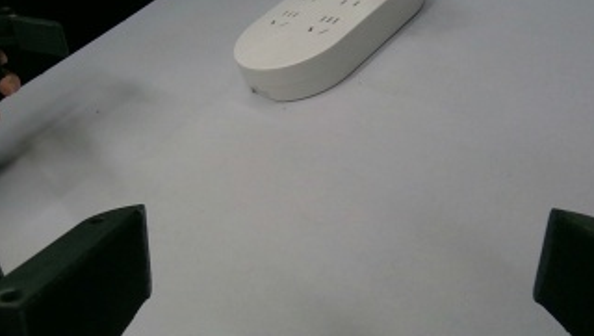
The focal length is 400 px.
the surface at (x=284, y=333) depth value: 181 millimeters
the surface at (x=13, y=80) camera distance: 340 millimeters
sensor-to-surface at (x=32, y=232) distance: 298 millimeters
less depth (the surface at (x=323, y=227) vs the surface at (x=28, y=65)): The surface at (x=323, y=227)
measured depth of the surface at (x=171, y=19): 509 millimeters
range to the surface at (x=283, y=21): 329 millimeters
